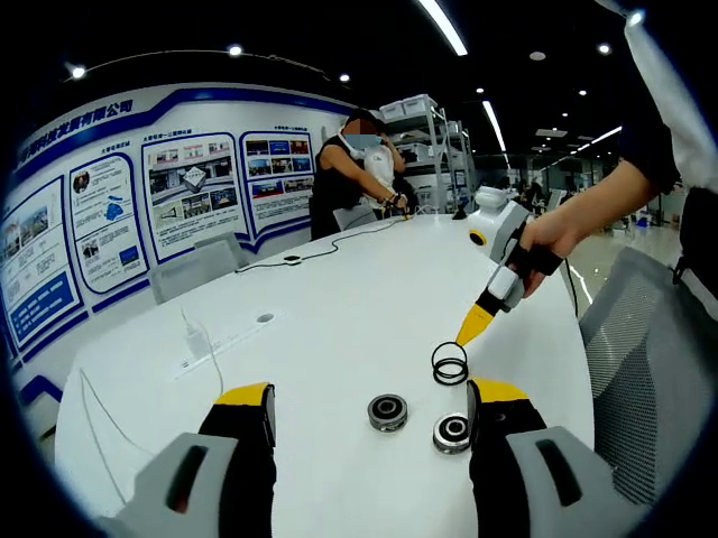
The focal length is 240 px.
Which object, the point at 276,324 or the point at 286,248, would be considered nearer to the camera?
the point at 276,324

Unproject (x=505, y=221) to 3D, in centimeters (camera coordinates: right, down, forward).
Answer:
(16.1, -6.3, 23.9)

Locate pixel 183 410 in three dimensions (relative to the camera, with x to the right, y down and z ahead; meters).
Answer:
(-0.269, 0.199, 0.227)

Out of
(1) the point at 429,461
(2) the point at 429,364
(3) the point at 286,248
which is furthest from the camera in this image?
(3) the point at 286,248

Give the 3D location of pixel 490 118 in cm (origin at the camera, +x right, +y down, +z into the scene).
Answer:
(273.8, -348.4, 389.0)

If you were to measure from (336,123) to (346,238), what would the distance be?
2391mm

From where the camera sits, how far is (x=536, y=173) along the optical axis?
4577mm

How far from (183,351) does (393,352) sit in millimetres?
431

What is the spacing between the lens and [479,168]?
5.25 meters

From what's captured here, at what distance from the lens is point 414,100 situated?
198.8cm

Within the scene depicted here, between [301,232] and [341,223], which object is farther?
[301,232]

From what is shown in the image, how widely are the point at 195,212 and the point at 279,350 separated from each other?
6.229 feet

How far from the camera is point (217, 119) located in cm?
150.6

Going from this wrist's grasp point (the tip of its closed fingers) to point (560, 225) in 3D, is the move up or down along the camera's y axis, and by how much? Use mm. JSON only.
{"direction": "up", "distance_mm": 115}

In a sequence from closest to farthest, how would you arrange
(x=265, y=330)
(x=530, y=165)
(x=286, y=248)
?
(x=265, y=330) → (x=286, y=248) → (x=530, y=165)

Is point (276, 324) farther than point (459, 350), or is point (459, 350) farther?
point (276, 324)

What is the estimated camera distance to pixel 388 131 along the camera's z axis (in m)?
2.47

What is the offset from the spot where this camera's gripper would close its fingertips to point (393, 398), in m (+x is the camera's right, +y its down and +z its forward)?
(0.025, 0.074, 0.115)

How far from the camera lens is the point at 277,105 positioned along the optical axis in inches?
77.75

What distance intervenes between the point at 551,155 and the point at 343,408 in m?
7.17

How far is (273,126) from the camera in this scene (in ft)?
6.61

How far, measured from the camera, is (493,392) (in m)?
0.08

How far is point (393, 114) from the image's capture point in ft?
7.22

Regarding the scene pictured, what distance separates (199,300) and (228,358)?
449 millimetres

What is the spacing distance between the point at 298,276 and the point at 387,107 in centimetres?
245.4

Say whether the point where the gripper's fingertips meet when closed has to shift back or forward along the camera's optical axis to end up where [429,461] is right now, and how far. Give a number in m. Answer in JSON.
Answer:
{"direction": "forward", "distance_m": 0.050}

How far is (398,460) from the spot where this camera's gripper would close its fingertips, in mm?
132
